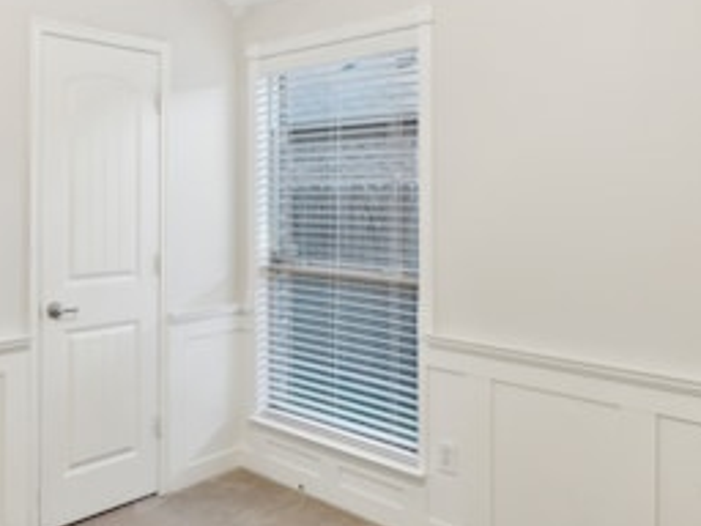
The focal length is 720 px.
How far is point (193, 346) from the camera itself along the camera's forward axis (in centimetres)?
336

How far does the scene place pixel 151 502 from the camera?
3.15 metres

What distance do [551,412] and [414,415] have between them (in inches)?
22.1

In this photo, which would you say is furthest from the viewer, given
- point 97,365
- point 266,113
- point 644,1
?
point 266,113

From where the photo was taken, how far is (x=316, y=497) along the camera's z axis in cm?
335

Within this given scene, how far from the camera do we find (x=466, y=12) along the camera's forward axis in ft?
9.16

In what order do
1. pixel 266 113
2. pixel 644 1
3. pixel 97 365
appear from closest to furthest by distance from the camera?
1. pixel 644 1
2. pixel 97 365
3. pixel 266 113

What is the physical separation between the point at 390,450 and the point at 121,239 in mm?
1423

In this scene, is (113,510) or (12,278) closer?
(12,278)

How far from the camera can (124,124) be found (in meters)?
2.95

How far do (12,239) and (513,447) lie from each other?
199 cm

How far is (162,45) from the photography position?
3071 millimetres

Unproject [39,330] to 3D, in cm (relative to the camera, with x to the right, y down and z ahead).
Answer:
(-124, 27, 267)

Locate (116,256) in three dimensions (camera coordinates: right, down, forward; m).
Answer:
(-1.03, -0.03, 2.96)

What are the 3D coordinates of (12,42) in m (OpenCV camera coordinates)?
(-1.29, -0.84, 2.46)

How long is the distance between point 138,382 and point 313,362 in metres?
0.82

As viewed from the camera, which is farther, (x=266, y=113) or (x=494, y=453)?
(x=266, y=113)

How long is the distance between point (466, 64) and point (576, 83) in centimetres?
40

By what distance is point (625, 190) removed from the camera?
2561 mm

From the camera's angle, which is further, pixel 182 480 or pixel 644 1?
pixel 182 480

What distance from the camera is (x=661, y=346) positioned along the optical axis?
8.34ft

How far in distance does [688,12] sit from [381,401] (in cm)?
179

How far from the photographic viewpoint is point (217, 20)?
3.35 m
